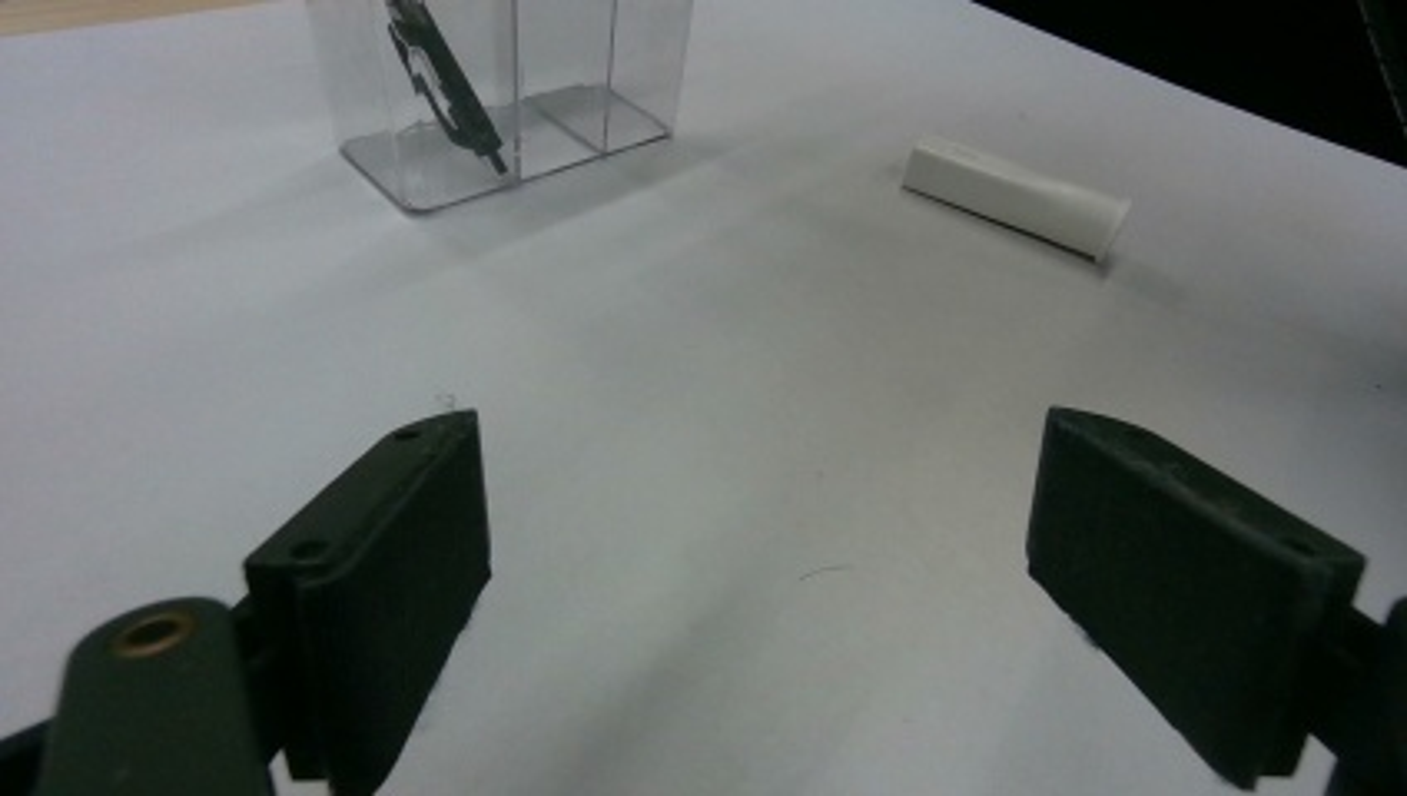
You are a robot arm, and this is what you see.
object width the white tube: 22 millimeters
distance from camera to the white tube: 296 millimeters
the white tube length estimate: 89 millimeters
